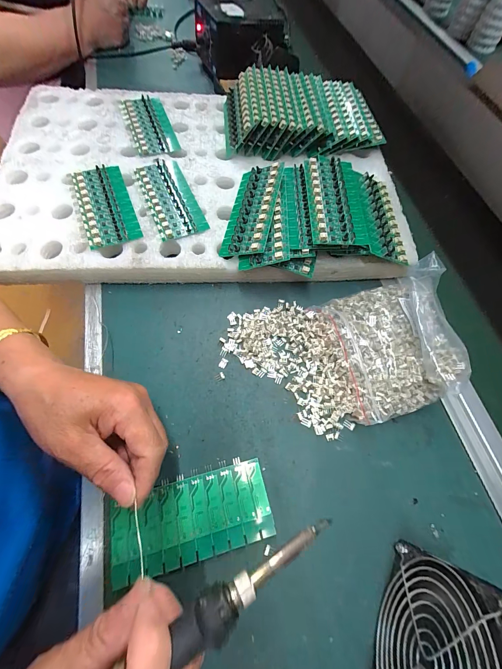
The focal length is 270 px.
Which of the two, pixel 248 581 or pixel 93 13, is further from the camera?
pixel 93 13

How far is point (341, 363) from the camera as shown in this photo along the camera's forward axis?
0.313 metres

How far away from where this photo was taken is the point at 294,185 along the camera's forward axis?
0.349m

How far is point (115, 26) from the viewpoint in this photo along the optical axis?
0.545 m

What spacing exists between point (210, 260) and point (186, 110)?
31.9cm

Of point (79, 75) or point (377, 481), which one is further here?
point (79, 75)

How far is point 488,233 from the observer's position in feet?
1.817

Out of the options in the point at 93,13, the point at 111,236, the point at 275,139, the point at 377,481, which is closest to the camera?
the point at 377,481

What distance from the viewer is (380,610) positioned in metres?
0.231

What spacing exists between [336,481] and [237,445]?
0.104 m

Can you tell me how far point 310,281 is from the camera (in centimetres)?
36.3

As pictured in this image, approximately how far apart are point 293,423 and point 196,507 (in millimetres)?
121

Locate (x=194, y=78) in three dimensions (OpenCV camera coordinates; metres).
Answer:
(-0.119, -0.535, 0.555)

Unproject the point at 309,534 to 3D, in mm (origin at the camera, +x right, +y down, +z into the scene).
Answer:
(34, 117, 161)

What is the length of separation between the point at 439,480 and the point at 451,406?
79mm

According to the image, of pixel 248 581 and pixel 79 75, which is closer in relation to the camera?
pixel 248 581

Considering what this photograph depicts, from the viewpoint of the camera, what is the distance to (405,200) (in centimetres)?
52.5

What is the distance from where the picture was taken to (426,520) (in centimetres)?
26.6

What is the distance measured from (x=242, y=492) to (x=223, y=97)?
0.604m

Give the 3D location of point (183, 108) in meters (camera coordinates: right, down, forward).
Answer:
(-0.115, -0.386, 0.453)

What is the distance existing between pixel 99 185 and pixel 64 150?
0.098 metres

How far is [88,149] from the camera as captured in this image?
39.1 cm

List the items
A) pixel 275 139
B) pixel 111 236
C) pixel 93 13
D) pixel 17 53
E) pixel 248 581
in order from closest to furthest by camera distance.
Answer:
1. pixel 248 581
2. pixel 111 236
3. pixel 275 139
4. pixel 17 53
5. pixel 93 13
